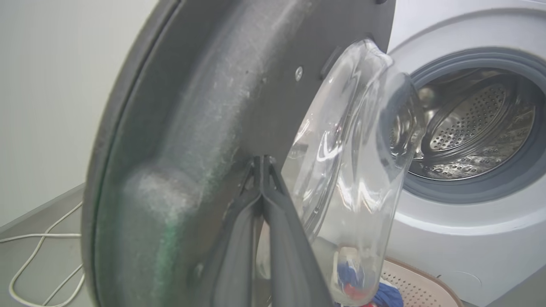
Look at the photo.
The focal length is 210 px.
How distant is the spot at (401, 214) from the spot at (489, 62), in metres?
~0.383m
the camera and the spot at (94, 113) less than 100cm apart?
yes
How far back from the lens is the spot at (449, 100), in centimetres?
~70.7cm
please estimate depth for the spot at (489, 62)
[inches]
~13.9in
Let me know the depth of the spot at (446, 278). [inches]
~22.0in
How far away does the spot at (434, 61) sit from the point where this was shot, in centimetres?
~39.1cm
